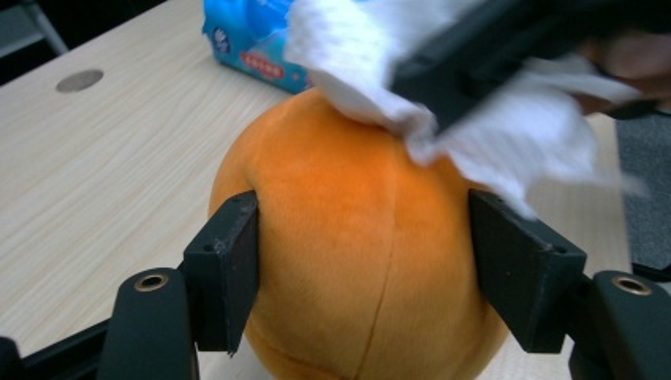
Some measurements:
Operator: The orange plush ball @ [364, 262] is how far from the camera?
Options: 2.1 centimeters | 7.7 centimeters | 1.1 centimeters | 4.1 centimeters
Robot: 7.7 centimeters
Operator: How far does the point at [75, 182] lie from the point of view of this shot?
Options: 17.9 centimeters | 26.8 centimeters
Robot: 26.8 centimeters
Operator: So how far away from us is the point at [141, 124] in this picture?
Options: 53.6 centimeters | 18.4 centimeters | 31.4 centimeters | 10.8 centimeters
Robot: 31.4 centimeters
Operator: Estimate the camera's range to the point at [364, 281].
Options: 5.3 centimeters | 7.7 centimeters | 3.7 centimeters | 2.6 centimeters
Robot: 7.7 centimeters
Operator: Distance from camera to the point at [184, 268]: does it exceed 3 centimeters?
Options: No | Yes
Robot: Yes
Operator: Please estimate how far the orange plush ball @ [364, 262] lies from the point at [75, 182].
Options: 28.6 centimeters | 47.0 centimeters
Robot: 28.6 centimeters
